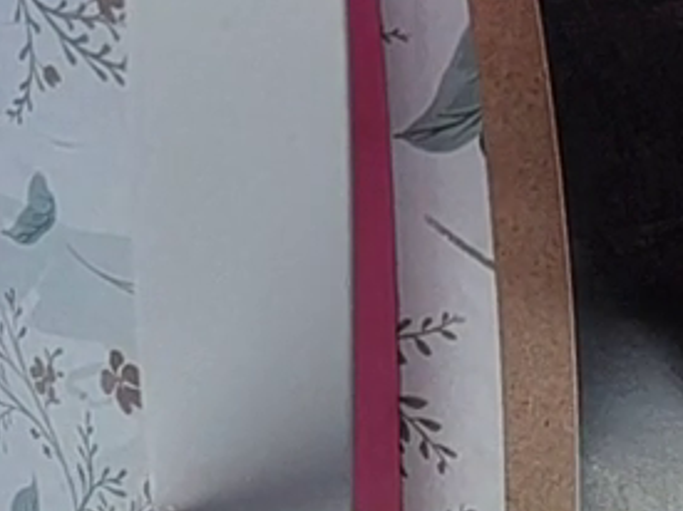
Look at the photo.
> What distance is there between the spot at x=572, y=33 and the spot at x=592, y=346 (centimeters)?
Somewhere around 4.7 cm.
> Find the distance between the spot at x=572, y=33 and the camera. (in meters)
0.115 m from the camera.
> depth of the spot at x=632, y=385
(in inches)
The depth is 4.9 in.
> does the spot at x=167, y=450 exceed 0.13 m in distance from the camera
no
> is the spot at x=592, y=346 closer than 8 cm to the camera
no
